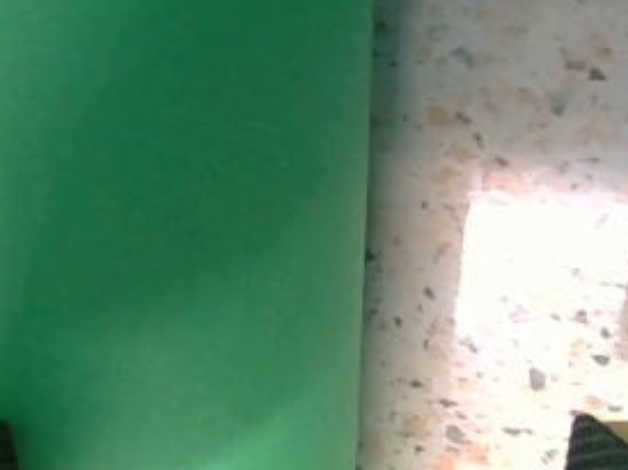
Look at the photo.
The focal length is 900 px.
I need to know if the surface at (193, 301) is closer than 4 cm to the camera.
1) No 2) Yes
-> 1
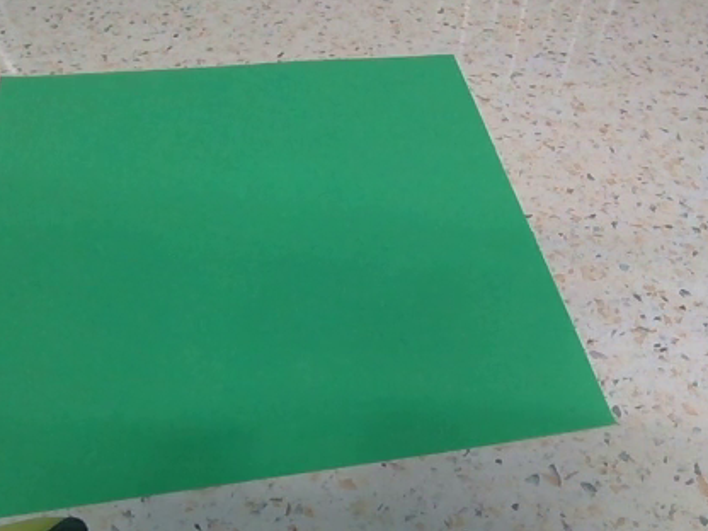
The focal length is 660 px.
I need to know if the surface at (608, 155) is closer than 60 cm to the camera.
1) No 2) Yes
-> 2
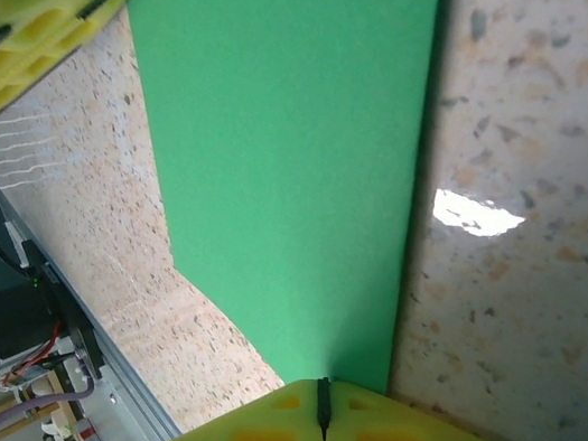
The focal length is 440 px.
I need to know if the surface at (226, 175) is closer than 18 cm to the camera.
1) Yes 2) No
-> 1
